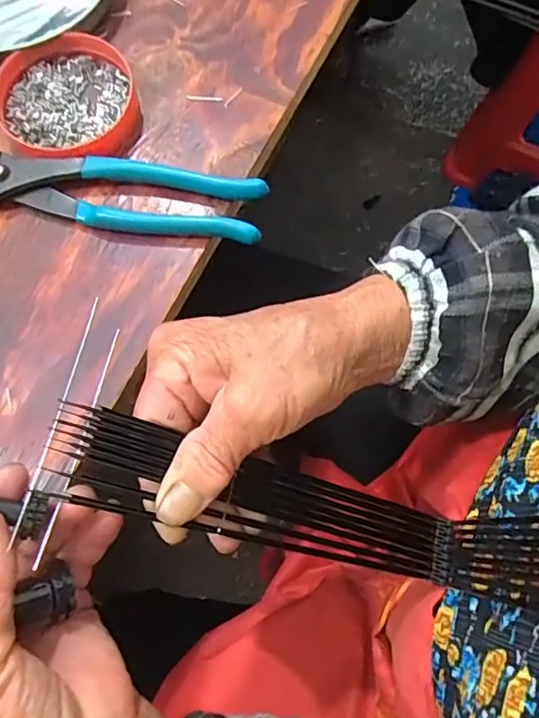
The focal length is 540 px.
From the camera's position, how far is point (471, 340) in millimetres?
238

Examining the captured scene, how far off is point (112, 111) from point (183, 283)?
0.12m

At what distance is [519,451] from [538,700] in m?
0.12

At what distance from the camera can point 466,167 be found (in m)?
1.18

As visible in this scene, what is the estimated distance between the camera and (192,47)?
1.117ft

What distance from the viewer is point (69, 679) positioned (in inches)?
8.26

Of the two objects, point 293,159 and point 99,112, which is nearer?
point 99,112

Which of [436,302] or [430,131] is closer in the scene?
[436,302]

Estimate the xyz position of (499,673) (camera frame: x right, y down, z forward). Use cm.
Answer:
(8.3, 11.4, 19.3)

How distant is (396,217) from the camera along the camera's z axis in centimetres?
119.2

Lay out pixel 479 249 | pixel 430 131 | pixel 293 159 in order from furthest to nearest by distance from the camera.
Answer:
pixel 430 131 → pixel 293 159 → pixel 479 249

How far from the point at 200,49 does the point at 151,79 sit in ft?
0.12

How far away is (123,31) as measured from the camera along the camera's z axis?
345mm

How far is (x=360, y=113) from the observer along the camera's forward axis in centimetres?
120.7

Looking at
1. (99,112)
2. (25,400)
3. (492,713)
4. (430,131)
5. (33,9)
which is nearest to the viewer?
(492,713)

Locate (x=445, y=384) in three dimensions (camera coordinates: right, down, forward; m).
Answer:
(0.083, 0.012, 0.254)

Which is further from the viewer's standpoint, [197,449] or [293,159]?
[293,159]

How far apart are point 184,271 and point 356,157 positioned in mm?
1006

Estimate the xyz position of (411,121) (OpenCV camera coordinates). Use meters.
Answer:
(0.327, -0.548, 1.251)

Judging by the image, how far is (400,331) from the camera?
244mm

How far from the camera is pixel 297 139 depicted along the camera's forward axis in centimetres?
114.7

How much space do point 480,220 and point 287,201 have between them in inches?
37.07

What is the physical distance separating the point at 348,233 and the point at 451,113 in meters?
0.41
